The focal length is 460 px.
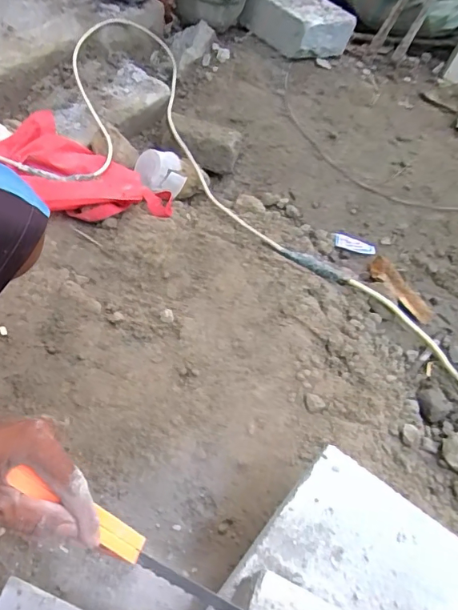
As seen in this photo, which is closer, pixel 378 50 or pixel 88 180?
pixel 88 180

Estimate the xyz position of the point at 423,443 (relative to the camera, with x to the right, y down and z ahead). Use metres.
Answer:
(0.321, 0.237, 0.828)

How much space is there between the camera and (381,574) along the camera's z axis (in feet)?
1.609

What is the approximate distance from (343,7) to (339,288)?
0.968 metres

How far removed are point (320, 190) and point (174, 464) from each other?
0.766 meters

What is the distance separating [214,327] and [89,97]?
0.712 m

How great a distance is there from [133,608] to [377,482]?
1.114 ft

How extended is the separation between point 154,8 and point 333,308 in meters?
1.000

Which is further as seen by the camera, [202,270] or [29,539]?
[202,270]

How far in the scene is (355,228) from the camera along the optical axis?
1.137m

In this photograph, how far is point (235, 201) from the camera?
110.6 cm

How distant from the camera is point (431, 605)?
481mm

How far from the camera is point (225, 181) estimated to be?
1171 millimetres

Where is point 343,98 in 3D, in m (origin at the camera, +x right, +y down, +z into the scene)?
(0.288, -0.540, 1.338)

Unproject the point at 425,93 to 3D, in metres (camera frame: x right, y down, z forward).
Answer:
(0.520, -0.571, 1.422)

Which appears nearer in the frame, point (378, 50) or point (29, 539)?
point (29, 539)

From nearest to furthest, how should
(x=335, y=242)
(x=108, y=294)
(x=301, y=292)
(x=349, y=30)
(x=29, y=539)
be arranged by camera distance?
(x=29, y=539) → (x=108, y=294) → (x=301, y=292) → (x=335, y=242) → (x=349, y=30)

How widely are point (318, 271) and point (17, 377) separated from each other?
24.47 inches

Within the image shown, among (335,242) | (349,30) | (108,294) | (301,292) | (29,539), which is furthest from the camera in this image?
(349,30)

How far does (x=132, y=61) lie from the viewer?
1.285m

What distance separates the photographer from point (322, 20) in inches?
52.93

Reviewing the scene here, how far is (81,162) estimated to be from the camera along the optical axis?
0.987 meters

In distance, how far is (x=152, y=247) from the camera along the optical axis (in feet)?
2.938
